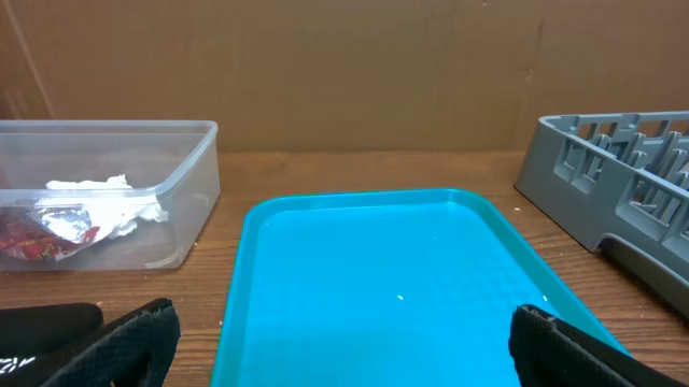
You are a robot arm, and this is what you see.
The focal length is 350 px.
required lateral move for the teal tray near x=385, y=277 - Right.
remaining stroke from the jaw tips to the teal tray near x=385, y=277 - 8 in.
